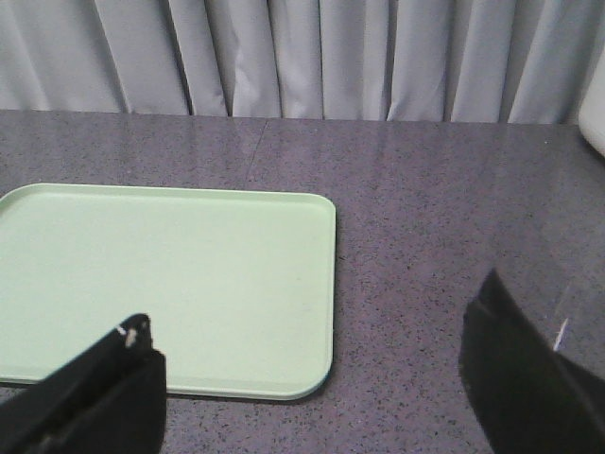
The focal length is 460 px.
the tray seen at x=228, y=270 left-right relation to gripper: left
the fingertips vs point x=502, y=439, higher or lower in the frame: higher
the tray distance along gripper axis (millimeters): 296
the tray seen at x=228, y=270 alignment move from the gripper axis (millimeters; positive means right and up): (-73, -131)
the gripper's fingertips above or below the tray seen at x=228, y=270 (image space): below
